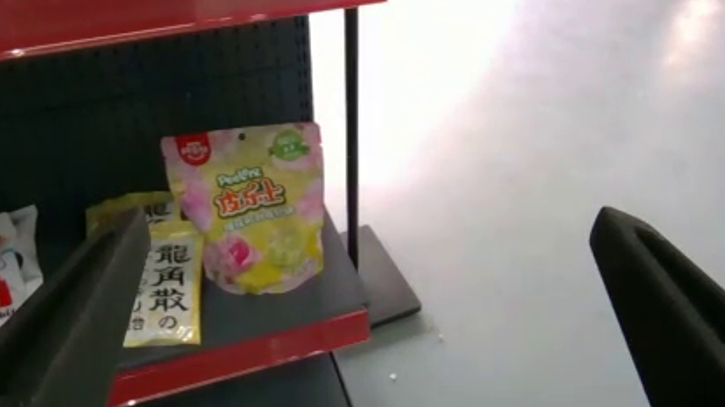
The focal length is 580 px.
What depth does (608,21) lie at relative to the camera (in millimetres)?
2488

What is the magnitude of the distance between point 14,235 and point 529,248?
1219 mm

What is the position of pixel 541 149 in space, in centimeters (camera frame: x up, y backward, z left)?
(16.2, -185.5, -55.7)

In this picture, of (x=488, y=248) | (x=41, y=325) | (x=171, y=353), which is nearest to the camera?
(x=41, y=325)

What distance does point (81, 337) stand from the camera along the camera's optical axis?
0.087m

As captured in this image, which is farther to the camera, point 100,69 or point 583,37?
point 583,37

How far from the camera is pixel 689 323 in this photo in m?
0.094

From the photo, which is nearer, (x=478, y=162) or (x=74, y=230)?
(x=74, y=230)

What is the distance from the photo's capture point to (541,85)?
6.926ft

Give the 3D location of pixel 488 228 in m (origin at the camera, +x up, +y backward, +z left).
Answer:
(-0.073, -1.587, -0.342)

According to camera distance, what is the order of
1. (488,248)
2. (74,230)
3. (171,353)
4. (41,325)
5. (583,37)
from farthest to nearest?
(583,37)
(488,248)
(74,230)
(171,353)
(41,325)

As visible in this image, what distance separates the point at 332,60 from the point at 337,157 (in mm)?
416

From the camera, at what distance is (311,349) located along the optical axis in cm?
69.4

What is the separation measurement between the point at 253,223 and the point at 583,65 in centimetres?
189.8

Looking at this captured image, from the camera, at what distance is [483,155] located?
181.3 centimetres

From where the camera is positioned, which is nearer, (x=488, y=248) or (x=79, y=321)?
(x=79, y=321)

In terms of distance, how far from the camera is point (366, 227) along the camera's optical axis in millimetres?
1490

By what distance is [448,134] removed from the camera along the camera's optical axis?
1.881m

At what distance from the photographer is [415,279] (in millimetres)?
1431

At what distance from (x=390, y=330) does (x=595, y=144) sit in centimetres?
101.3

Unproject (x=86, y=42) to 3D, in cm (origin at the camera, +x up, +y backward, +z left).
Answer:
(10.4, -37.1, 17.9)

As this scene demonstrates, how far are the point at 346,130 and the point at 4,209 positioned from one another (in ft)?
1.941

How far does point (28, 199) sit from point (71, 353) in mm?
812
